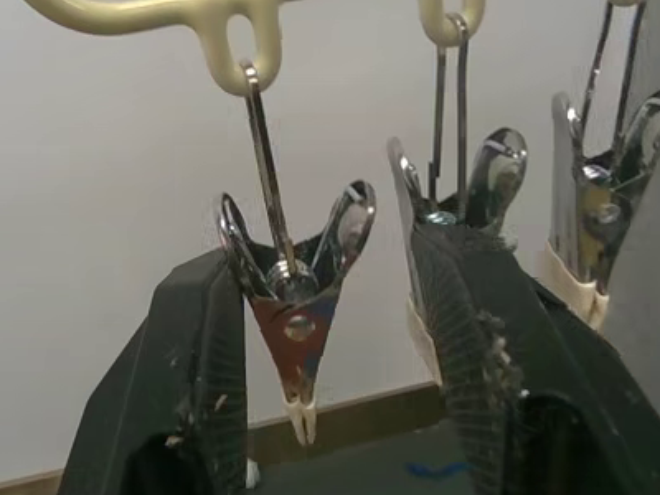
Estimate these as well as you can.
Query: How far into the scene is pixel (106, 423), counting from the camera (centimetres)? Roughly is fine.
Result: 7
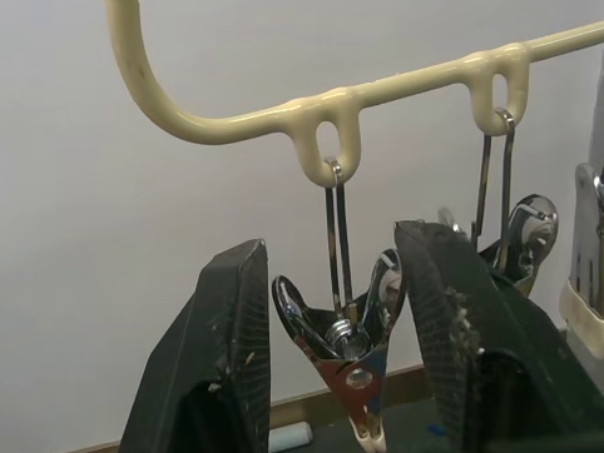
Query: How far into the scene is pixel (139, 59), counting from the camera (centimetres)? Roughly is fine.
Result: 12
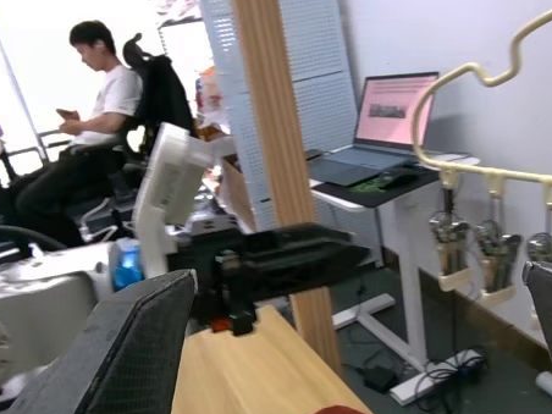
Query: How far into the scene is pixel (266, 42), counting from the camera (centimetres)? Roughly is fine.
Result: 50
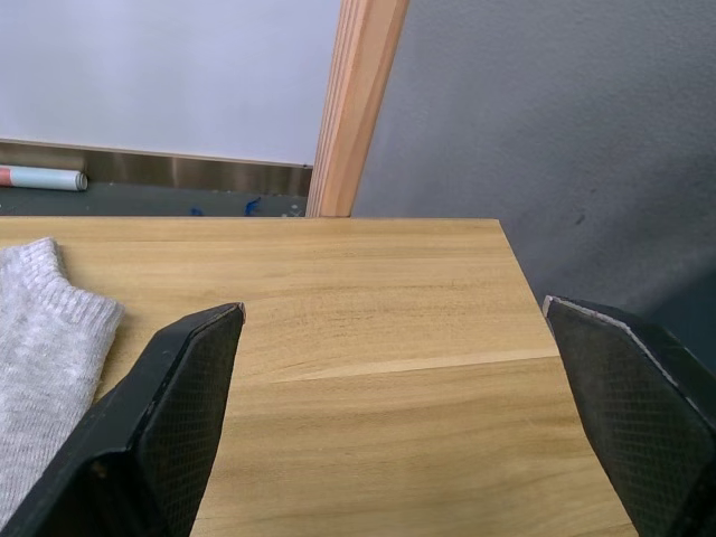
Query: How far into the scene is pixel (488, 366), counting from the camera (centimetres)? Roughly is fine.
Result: 21
